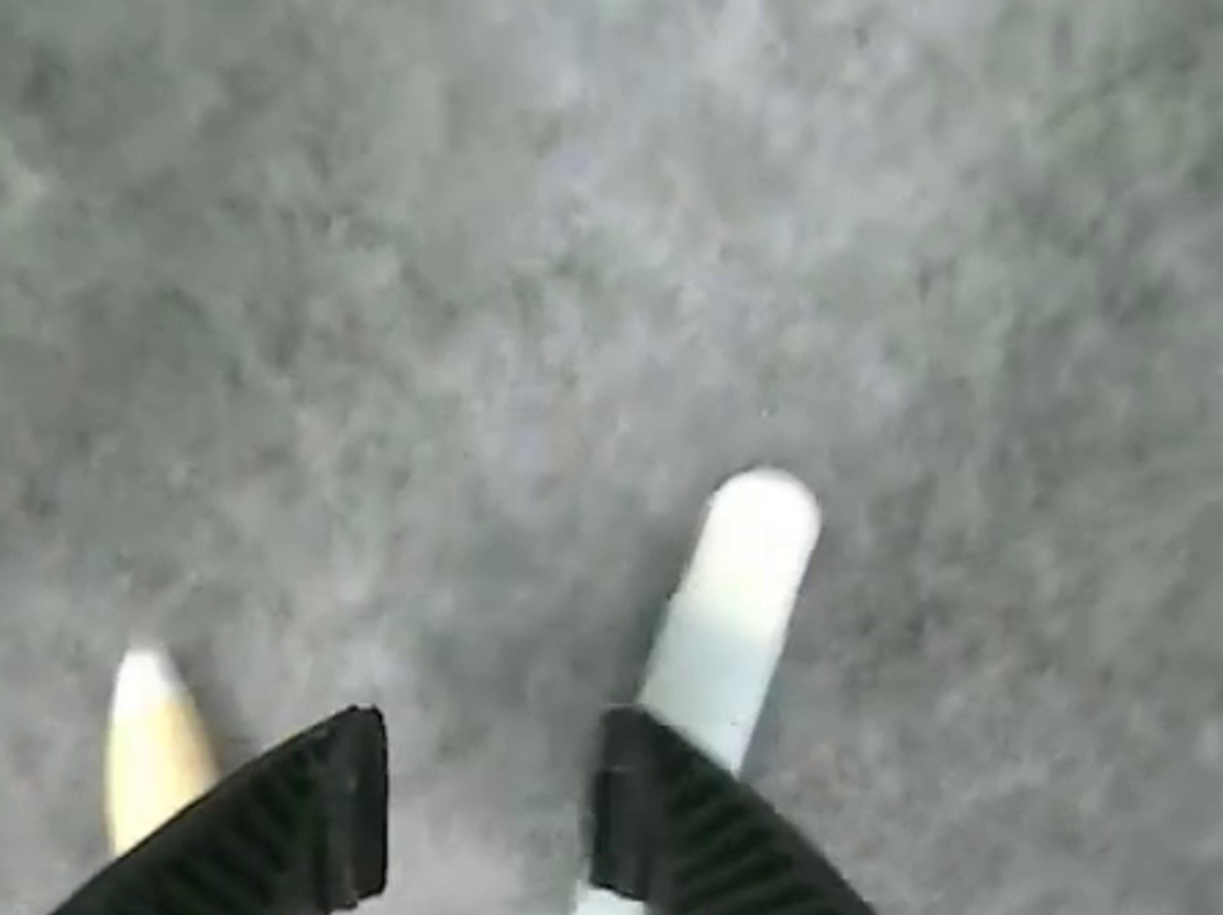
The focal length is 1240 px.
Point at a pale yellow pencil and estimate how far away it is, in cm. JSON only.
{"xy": [149, 743], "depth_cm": 13.0}
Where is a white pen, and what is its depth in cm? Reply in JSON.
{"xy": [702, 647], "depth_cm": 13.4}
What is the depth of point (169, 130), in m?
0.12
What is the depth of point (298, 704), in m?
0.14
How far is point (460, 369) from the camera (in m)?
0.13
